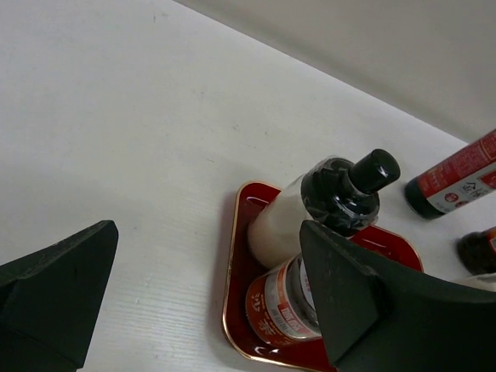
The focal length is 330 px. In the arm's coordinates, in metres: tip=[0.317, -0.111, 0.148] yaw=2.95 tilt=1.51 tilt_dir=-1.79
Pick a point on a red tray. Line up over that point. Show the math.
Red tray: pixel (307, 356)
Where the gripper would land: (133, 309)
Offset right in the picture ≈ 0.153 m
Offset up in the picture ≈ -0.023 m
Picture right, in the arm's axes = (cos(yaw), sin(yaw)) = (cos(2.95), sin(2.95)) = (-0.982, 0.190)
Picture up, in the arm's axes = (-sin(yaw), cos(yaw)) = (-0.190, -0.982)
Move = offset right × picture right + offset up × picture up = 0.153 × (-0.982, 0.190) + (-0.023) × (-0.190, -0.982) = (-0.146, 0.052) m
Goal = tip + move = (0.317, -0.111) + (-0.146, 0.052) = (0.171, -0.059) m
Length of the move = √((-0.146)² + 0.052²) = 0.155 m
Lined up before the move (within 0.02 m)? 0.155 ≥ 0.02, so no
